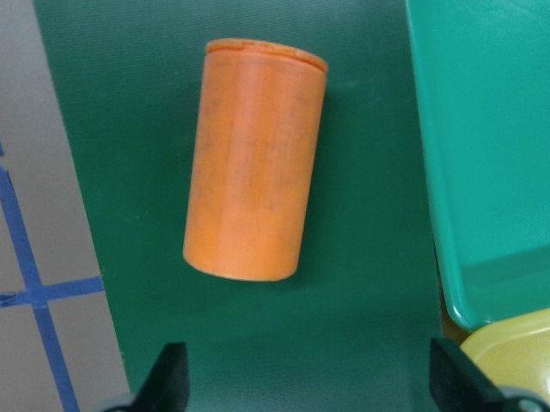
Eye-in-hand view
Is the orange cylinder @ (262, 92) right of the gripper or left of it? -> Hmm, left.
